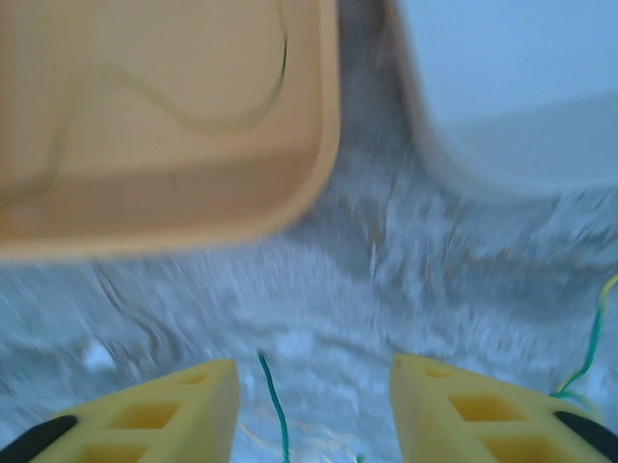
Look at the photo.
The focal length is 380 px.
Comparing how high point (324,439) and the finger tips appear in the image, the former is lower.
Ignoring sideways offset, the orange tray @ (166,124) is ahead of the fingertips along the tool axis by 19 centimeters.
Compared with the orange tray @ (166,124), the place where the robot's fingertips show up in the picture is lower.
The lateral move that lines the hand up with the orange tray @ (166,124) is 10 centimeters left.
